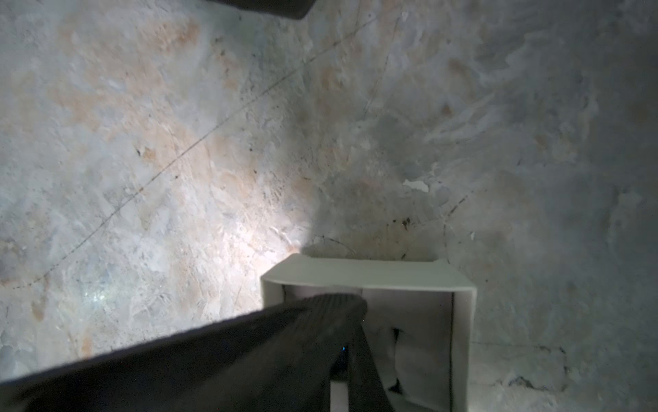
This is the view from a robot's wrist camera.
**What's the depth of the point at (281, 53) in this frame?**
11.1 centimetres.

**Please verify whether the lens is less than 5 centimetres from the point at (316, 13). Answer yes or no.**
No.

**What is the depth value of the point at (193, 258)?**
12.4 centimetres.

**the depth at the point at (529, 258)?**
10.0 centimetres.

